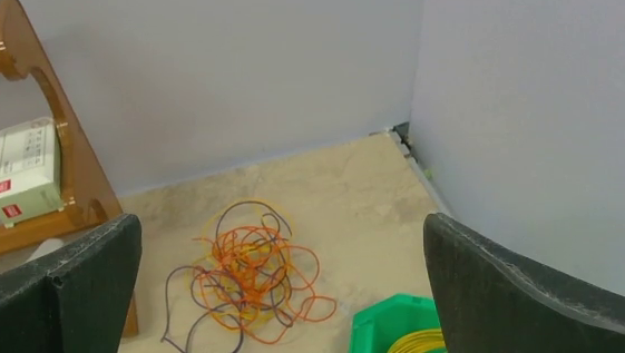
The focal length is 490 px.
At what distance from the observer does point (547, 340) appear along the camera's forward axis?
0.081 m

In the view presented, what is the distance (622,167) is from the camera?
0.362 meters

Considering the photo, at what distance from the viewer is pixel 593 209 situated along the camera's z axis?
0.400 meters

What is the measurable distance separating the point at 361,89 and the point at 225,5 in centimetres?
22.5

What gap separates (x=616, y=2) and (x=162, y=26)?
1.367 feet

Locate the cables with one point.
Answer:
(251, 277)

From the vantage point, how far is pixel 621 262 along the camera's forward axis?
0.386 meters

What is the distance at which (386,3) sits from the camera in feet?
1.931

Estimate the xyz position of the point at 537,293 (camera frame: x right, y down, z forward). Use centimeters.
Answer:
(3.9, 2.0, 8.7)

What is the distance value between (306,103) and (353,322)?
306mm

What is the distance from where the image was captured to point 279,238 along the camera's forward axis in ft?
1.909

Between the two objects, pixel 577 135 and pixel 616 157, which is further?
pixel 577 135

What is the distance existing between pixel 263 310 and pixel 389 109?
0.347 metres

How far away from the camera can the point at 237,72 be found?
0.588m

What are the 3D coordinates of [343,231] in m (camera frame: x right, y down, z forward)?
(0.037, 0.066, 0.591)

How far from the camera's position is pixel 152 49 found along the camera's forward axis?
1.752ft

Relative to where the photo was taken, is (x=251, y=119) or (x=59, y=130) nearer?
(x=59, y=130)

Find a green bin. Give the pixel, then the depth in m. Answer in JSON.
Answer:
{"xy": [362, 344], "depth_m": 0.449}

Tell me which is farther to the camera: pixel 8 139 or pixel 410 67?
pixel 410 67
